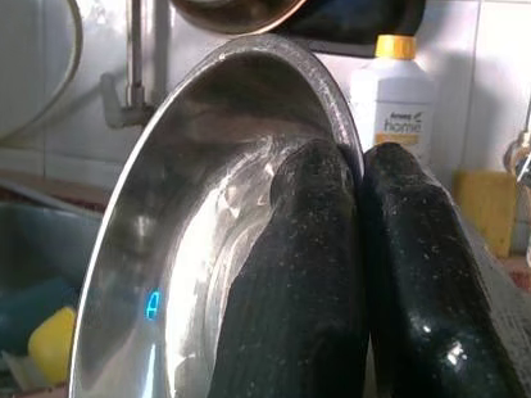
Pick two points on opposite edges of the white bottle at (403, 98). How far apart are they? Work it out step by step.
True size ≈ 8.1 cm
Opposite edges: (351, 95), (433, 101)
Apparent size = √((433 - 351)² + (101 - 95)²) = 82 px
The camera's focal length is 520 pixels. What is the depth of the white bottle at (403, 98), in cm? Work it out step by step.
Distance = focal length · true size / apparent size = 520 · 8.1 / 82 = 51.4 cm
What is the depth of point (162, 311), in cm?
20.2
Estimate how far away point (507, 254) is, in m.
0.548
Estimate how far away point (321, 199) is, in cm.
7.3
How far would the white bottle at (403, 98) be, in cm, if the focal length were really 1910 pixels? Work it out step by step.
Distance = focal length · true size / apparent size = 1910 · 8.1 / 82 = 188.7 cm
